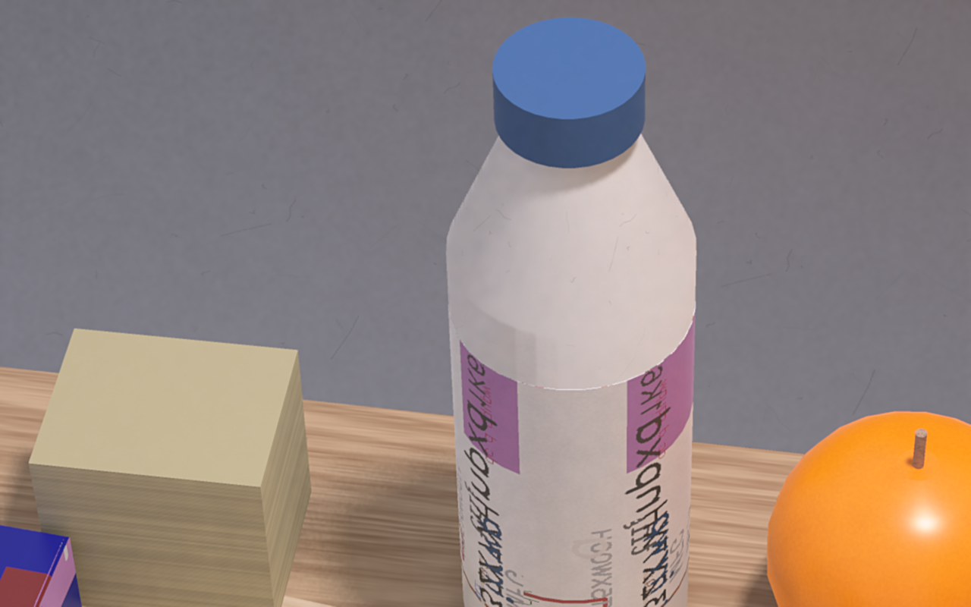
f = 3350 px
**Question:** How do the spot at x=324, y=197 and the block @ x=174, y=470 compare, which is closer to the camera?
**Answer:** block @ x=174, y=470

**Question:** distance camera the bottle @ x=572, y=337
Use cm. Round it. Leave out the unit.
**Answer:** 67

**Question:** Compare the depth of the spot at x=117, y=359 and the spot at x=178, y=60. Which is farther?
**Answer:** spot at x=178, y=60

**Question:** which one is more distant the spot at x=839, y=455 or the spot at x=856, y=375
**Answer:** spot at x=856, y=375

**Question:** Is the spot at x=299, y=459 less than 170 centimeters from the camera?
**Answer:** yep

